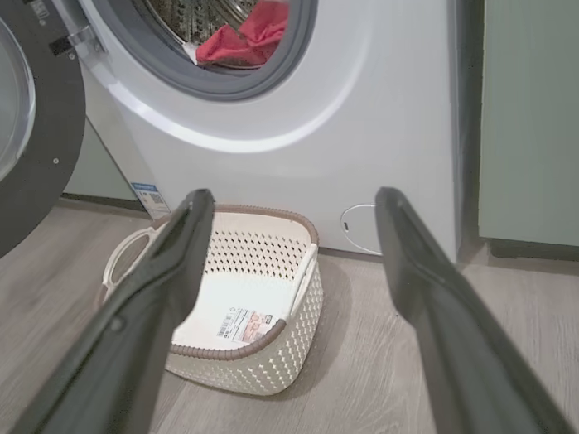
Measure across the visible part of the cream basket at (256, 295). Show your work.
Actual size ≈ 25.9 cm
Opposite edges: (226, 388), (285, 211)
Size in pixels = √((285 - 226)² + (388 - 211)²) = 187 px
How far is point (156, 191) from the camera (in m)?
0.824
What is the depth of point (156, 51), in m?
0.638
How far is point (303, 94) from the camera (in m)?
0.555
